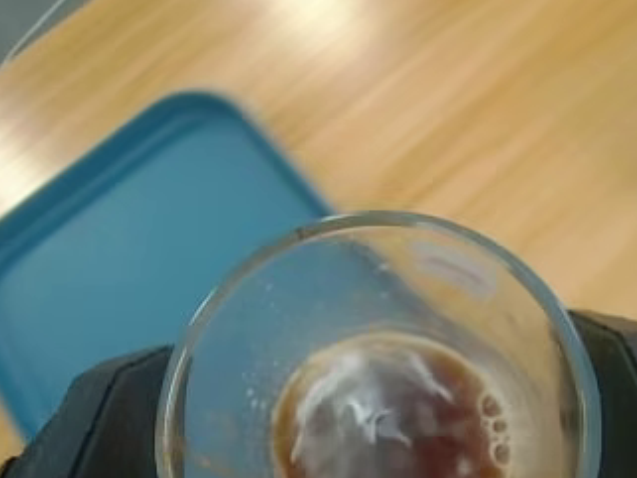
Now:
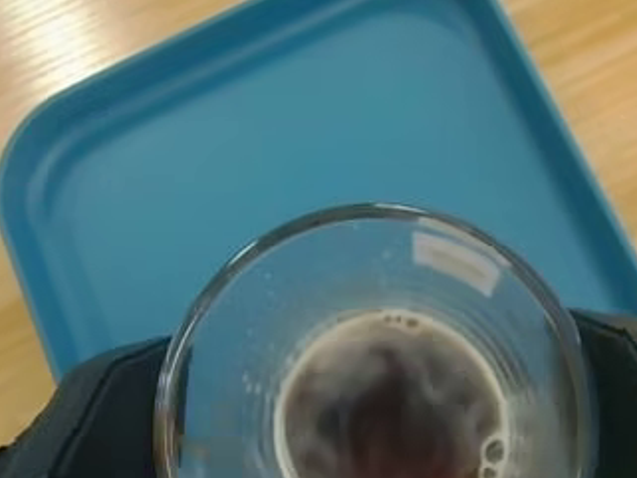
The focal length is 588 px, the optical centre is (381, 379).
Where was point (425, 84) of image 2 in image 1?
[225, 169]
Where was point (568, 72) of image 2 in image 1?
[316, 140]
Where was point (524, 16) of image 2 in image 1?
[281, 112]
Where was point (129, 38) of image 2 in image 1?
[27, 185]
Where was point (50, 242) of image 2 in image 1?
out of view
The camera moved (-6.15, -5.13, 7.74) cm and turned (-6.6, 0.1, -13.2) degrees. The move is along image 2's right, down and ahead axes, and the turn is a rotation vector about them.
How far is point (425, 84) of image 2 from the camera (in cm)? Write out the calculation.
Match in image 1: (225, 169)
Lens distortion: small
Corrected for the turn = (225, 169) rotated by (6.6, -0.1, 13.2) degrees = (278, 57)
Disparity in x = 278 - 425 = -147 px
Pixels from centre = 278 - 381 = -103 px
Depth = (focal length * move right - pixels from centre * move ahead) / disparity = (588 * (-6.15) - (-103) * 7.74) / (-147) = (-3616.2 - (-797.22)) / (-147) = -2818.98 / (-147) = 19.2 cm
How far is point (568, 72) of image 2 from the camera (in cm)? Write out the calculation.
Match in image 1: (316, 140)
Lens distortion: small
Corrected for the turn = (316, 140) rotated by (6.6, -0.1, 13.2) degrees = (379, 48)
Disparity in x = 379 - 568 = -189 px
Pixels from centre = 379 - 381 = -2 px
Depth = (focal length * move right - pixels from centre * move ahead) / disparity = (588 * (-6.15) - (-2) * 7.74) / (-189) = (-3616.2 - (-15.48)) / (-189) = -3600.72 / (-189) = 19.1 cm
